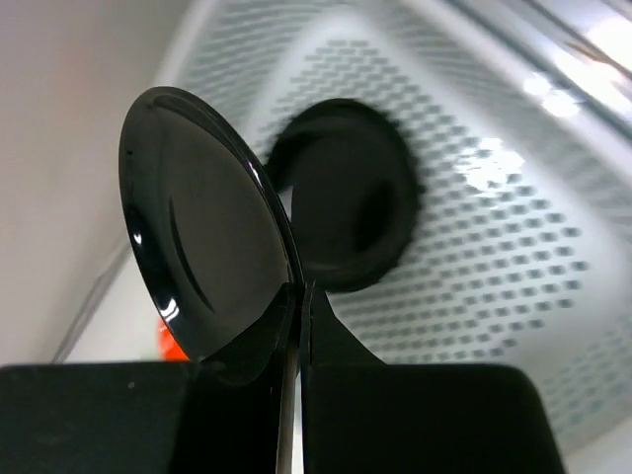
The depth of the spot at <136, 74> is 361 millimetres.
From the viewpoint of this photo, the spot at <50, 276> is 514 millimetres away.
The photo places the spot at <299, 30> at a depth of 313 millimetres.
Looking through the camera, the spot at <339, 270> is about 303 millimetres away.
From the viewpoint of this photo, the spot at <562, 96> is 162 millimetres away.
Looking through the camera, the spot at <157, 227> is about 212 millimetres away.
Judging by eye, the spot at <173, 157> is 178 millimetres from the camera.
